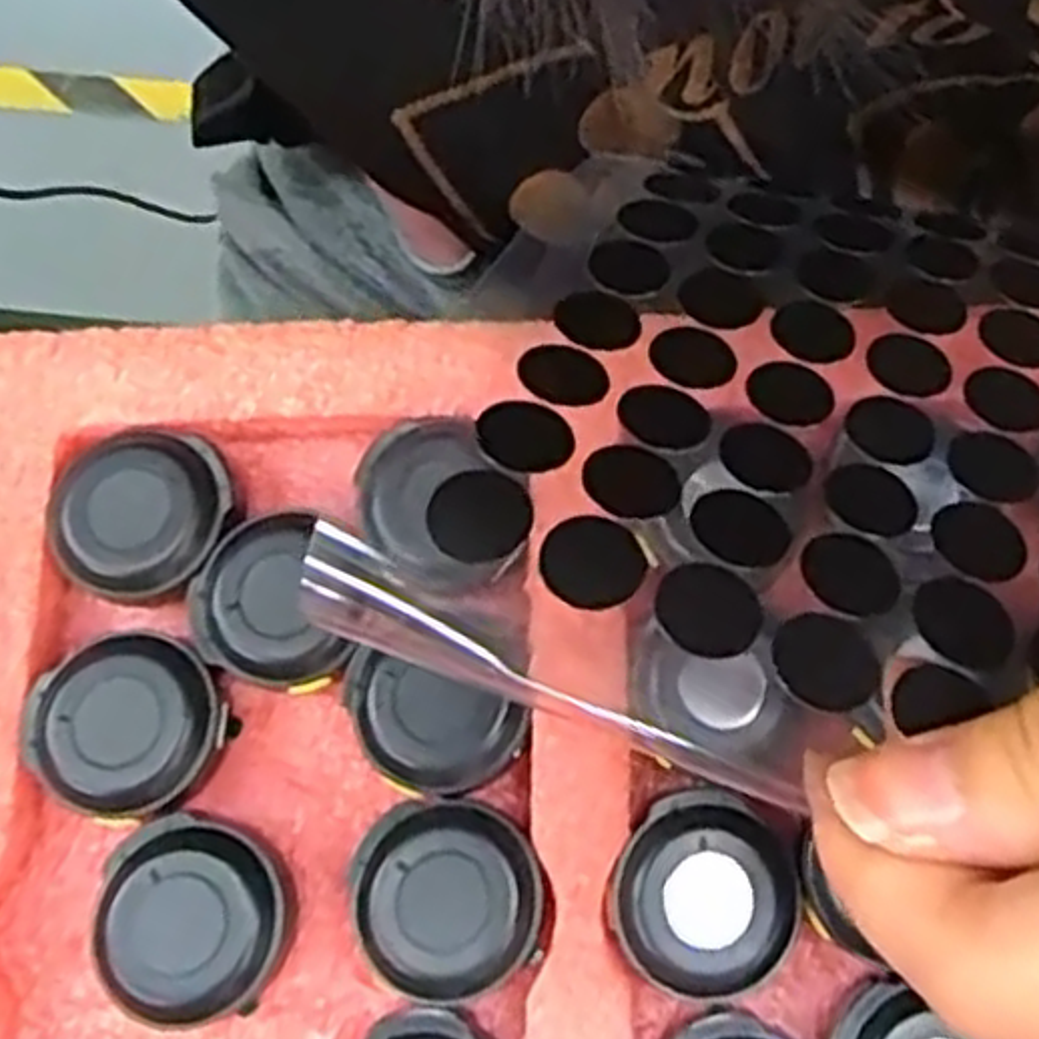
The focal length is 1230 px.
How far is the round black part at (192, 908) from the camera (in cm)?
19.3
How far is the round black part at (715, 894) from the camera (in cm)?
19.1
